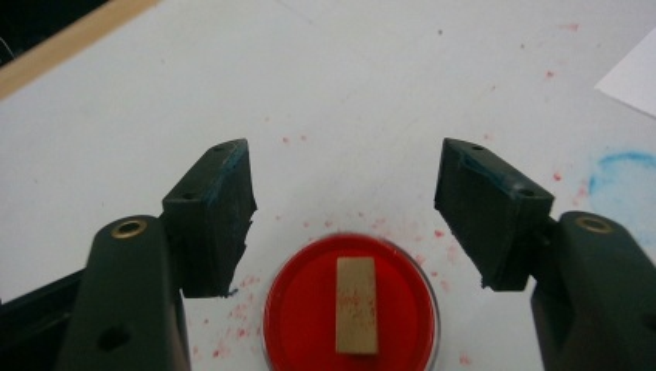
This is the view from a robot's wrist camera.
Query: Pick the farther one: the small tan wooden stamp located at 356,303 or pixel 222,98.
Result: pixel 222,98
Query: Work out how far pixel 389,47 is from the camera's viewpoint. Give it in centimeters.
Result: 23.8 cm
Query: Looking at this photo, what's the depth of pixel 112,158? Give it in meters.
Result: 0.236 m
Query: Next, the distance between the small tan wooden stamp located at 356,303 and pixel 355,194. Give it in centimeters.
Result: 6.8 cm
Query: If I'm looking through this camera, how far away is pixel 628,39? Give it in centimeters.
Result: 20.3 cm
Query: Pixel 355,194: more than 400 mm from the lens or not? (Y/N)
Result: N
